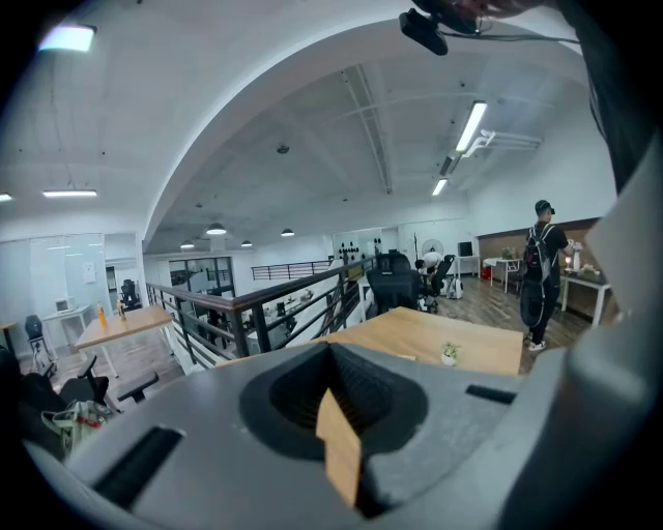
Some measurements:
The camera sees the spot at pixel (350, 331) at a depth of 82.8 cm.
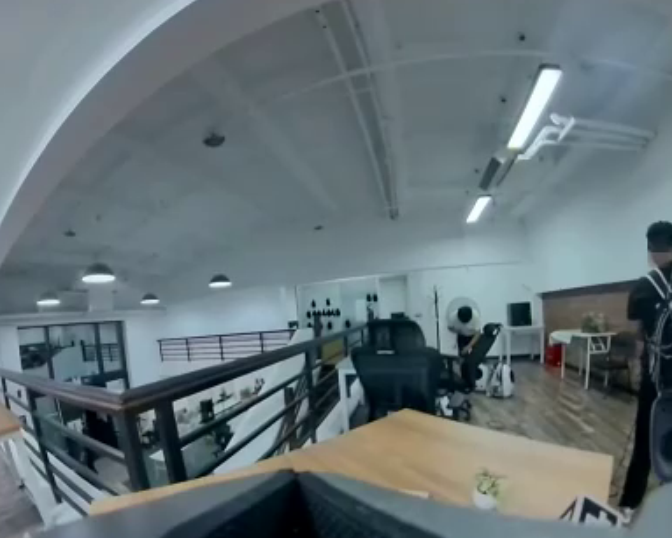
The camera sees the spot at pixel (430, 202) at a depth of 556.7 cm.
